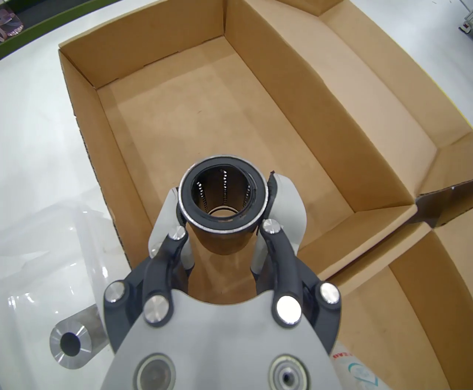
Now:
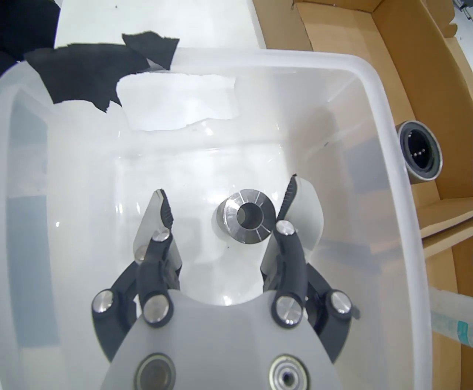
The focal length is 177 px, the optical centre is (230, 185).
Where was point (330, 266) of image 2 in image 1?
hidden
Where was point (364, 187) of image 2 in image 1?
hidden
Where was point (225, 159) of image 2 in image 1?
[90, 265]
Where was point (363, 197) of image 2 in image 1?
hidden
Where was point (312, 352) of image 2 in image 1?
on the gripper
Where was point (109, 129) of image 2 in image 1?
out of view
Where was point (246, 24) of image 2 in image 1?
hidden
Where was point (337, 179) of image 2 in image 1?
hidden
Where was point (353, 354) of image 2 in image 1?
out of view
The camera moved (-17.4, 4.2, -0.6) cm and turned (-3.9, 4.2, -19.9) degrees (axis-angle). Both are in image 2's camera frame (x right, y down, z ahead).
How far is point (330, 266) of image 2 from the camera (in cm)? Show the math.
Match in image 1: hidden, so can't triangulate
Estimated depth ≈ 14.0 cm
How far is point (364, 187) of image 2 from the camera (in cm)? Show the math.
Match in image 1: hidden, so can't triangulate
Estimated depth ≈ 10.4 cm
